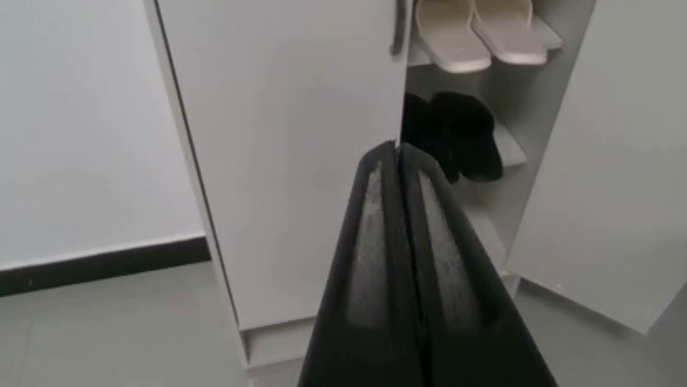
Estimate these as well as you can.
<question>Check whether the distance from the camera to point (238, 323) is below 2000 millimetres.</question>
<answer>Yes</answer>
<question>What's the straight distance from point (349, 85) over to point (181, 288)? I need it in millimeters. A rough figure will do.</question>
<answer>758</answer>
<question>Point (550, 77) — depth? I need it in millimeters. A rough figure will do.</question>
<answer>838</answer>
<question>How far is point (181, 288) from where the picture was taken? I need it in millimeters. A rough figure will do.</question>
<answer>1232</answer>
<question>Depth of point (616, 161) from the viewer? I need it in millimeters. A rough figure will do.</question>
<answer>807</answer>
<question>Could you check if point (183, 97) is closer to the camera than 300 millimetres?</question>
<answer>No</answer>
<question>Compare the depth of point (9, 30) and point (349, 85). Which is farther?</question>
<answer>point (9, 30)</answer>
